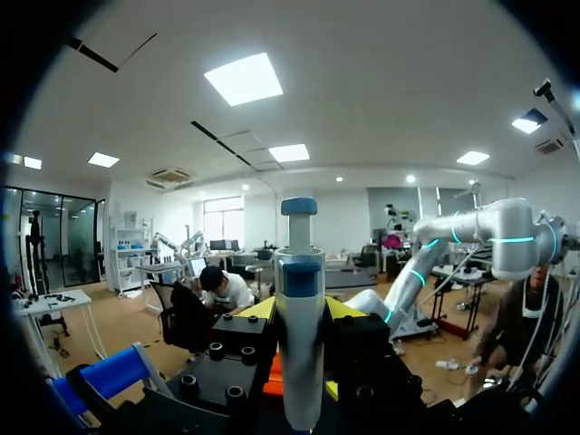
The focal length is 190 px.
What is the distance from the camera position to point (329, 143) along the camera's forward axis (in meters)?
2.808

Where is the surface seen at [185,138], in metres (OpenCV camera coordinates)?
(-1.602, -1.250, 2.151)

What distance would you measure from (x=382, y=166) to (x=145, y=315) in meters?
5.151

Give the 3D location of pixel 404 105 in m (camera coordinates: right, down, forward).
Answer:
(1.208, -1.396, 1.641)

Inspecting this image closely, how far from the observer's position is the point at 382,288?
3.801 metres

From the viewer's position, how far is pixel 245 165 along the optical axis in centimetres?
352.5

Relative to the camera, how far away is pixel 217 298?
171.2cm

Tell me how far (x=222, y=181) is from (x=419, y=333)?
458.9 centimetres

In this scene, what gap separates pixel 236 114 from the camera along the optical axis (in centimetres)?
188.0

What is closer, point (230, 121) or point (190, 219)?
point (230, 121)

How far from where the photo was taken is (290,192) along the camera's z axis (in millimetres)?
5451

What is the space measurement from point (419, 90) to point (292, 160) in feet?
8.481

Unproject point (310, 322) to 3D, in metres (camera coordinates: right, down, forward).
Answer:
(0.006, 0.051, 0.095)

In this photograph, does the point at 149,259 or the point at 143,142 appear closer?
the point at 143,142

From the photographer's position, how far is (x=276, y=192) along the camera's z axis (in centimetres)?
553.0

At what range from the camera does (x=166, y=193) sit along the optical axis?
13.999 feet

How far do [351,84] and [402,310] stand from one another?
75.17 inches

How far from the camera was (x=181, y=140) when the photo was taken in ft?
7.180

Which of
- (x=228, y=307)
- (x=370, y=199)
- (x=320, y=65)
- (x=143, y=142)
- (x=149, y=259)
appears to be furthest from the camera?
(x=370, y=199)

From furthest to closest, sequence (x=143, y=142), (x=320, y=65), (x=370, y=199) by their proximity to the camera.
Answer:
(x=370, y=199) → (x=143, y=142) → (x=320, y=65)

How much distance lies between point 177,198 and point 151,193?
1.017 m

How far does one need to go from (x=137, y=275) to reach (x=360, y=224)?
5953 mm
